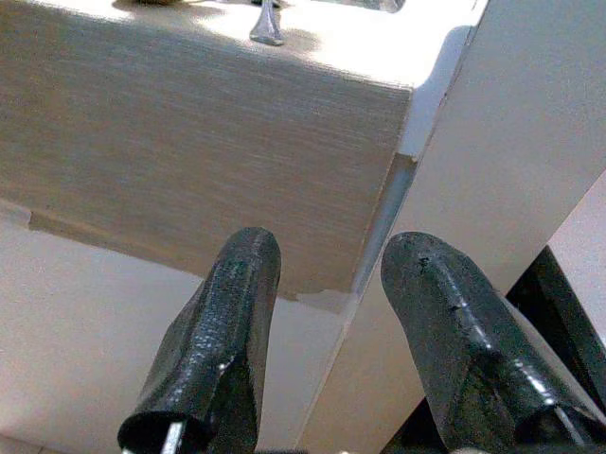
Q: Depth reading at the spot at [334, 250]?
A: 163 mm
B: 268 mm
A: B
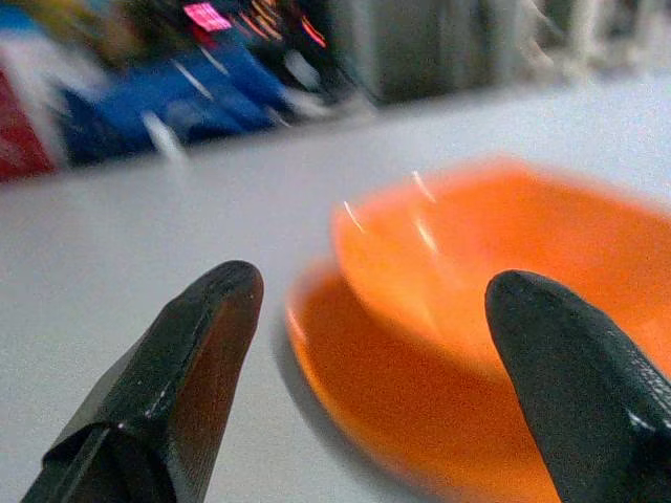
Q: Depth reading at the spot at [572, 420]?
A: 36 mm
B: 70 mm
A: B
